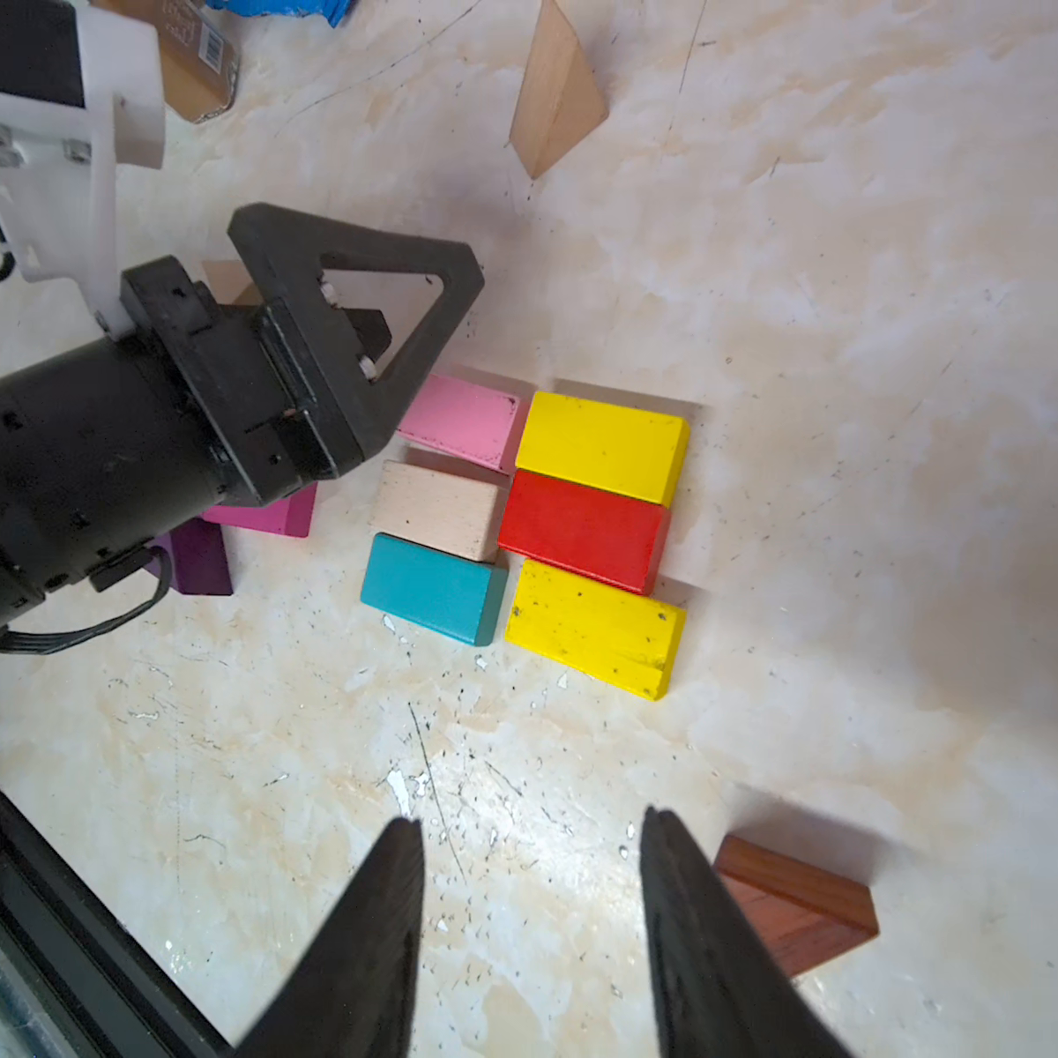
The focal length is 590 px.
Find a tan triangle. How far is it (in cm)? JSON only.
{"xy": [554, 93], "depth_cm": 24.2}
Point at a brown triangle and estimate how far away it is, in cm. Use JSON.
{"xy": [797, 901], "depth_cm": 16.4}
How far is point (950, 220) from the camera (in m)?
0.199
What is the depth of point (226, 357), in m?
0.164
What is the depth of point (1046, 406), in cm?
18.1
